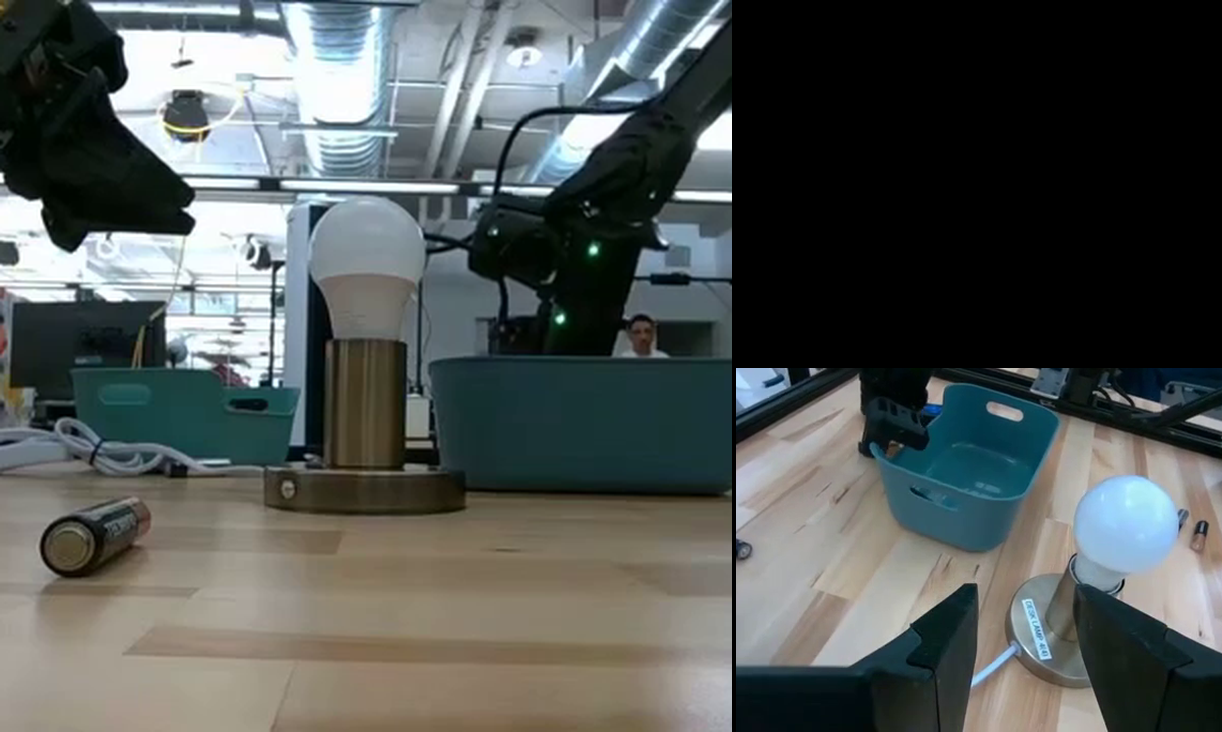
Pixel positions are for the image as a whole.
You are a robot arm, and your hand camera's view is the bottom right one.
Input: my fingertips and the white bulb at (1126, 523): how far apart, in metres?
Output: around 0.102 metres
